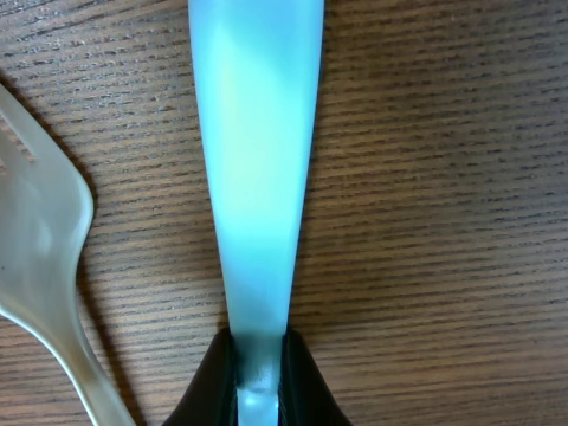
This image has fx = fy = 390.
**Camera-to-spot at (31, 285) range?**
3.0in

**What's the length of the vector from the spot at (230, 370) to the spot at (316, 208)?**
1.4in

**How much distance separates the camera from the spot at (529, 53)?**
2.8in

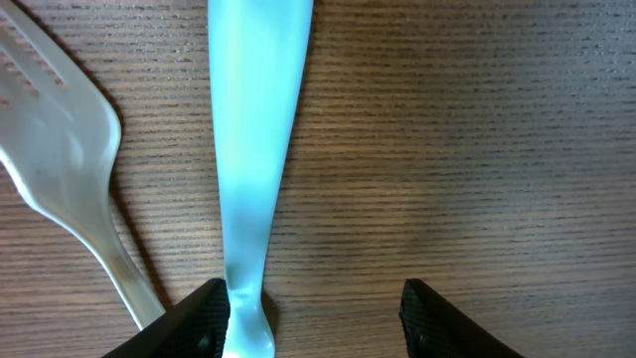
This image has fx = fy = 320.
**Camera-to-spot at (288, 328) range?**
4.7in

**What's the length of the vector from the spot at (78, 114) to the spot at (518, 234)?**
5.2in

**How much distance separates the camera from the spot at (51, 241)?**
3.8in

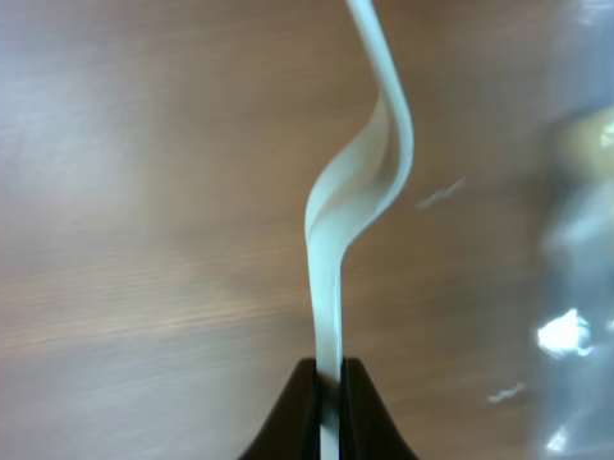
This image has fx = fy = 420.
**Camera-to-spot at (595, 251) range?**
8.6in

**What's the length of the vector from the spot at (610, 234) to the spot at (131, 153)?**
9.7in

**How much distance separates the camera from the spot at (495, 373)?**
9.4in

